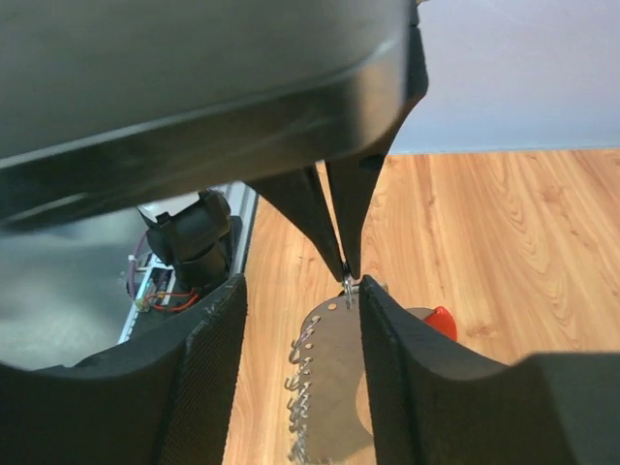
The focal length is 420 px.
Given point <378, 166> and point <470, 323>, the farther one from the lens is point <470, 323>.
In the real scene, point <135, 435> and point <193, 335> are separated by 1.3 inches, point to point.
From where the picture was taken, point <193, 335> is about 3.5 inches away.
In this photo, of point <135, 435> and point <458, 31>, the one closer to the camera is point <135, 435>.
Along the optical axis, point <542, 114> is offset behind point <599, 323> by 8.7 inches.
